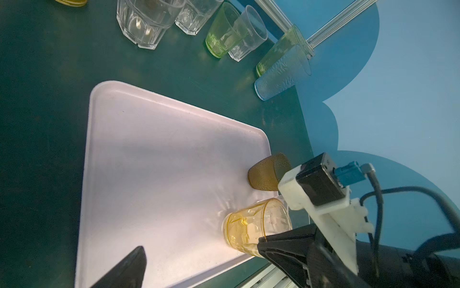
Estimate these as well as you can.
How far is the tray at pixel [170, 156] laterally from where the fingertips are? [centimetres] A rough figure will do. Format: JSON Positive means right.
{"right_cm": -9}
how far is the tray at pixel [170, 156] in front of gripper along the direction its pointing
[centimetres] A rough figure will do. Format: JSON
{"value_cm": 17}
